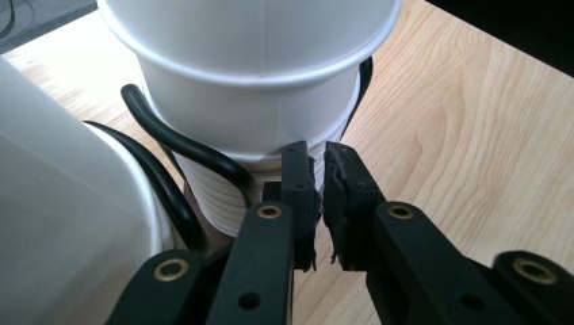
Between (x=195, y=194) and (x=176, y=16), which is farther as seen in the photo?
(x=195, y=194)

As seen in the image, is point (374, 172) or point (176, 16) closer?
point (176, 16)

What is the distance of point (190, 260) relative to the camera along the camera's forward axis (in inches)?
2.38

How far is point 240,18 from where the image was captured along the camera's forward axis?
0.217 feet

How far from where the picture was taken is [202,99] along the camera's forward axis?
0.282 feet

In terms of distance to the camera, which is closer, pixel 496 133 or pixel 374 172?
pixel 374 172

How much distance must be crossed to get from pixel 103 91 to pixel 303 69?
0.258m

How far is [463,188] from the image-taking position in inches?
9.73

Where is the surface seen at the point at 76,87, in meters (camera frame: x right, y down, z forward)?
(-0.191, -0.068, 0.266)

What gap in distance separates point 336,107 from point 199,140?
50 millimetres

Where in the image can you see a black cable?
(176, 142)

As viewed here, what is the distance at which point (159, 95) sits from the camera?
3.81 inches

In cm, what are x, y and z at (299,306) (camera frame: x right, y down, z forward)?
(0.9, 9.6, 19.3)

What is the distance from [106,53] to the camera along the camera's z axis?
29.0cm

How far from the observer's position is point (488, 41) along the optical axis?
35.0 centimetres

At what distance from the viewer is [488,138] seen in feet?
0.906

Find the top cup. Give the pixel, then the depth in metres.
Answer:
(259, 61), 0.075 metres

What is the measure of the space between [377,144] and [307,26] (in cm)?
20.7

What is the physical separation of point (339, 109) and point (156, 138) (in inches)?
2.56
